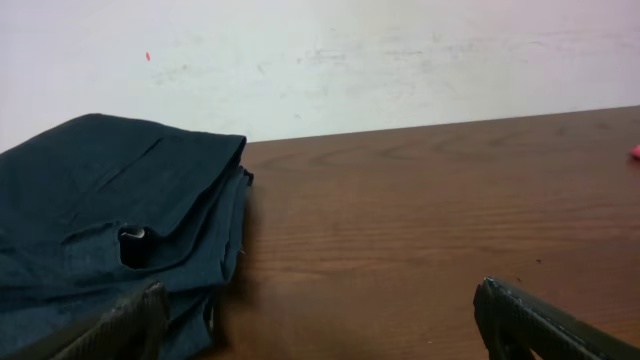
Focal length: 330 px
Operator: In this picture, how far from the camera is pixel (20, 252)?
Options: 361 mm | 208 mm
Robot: 208 mm
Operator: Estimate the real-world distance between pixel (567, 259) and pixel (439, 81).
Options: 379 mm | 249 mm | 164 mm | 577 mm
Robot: 379 mm
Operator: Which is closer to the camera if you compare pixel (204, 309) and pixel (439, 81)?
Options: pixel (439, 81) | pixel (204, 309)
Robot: pixel (204, 309)
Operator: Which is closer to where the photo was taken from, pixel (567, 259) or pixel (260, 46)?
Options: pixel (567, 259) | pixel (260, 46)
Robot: pixel (567, 259)
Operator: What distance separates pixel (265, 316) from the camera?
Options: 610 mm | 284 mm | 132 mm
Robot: 284 mm
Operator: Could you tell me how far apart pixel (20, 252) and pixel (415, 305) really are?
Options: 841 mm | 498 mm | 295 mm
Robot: 295 mm
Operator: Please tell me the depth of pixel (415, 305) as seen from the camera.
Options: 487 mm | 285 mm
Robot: 285 mm
